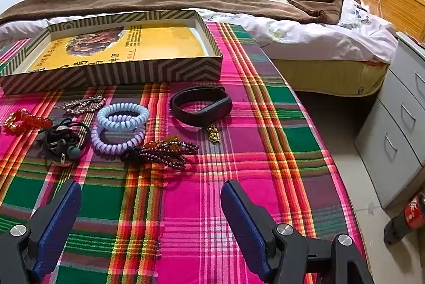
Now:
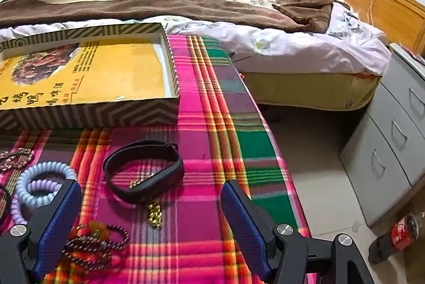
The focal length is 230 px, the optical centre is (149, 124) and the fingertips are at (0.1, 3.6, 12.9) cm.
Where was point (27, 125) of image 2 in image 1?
[95, 81]
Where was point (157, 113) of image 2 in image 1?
[205, 69]
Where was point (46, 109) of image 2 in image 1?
[116, 65]
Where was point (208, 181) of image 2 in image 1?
[250, 115]
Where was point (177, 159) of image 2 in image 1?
[225, 96]
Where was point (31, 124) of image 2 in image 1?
[98, 81]
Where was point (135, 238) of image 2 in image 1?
[201, 150]
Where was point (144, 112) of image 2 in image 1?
[195, 68]
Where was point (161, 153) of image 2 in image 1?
[212, 95]
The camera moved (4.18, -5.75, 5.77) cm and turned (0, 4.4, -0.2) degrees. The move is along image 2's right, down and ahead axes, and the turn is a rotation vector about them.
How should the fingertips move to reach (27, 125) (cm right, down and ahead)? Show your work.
In image 1: (95, 81)
Lens distortion: too large to triangulate
Estimated depth ≈ 22.8 cm
Right of the camera ≈ -13.4 cm
Down from the camera ≈ 0.1 cm
From the fingertips = (right, down, depth) − fingertips = (-13.4, 0.1, 22.8) − (0.1, 3.6, 12.9) = (-13.5, -3.5, 9.9) cm
Between the fingers? no
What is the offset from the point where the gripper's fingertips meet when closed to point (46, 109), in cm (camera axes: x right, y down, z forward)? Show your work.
In image 1: (116, 65)
Lens distortion: too large to triangulate
Estimated depth ≈ 21.1 cm
Right of the camera ≈ -10.1 cm
Down from the camera ≈ -1.5 cm
From the fingertips = (right, down, depth) − fingertips = (-10.1, -1.5, 21.1) − (0.1, 3.6, 12.9) = (-10.2, -5.1, 8.2) cm
Between the fingers? no
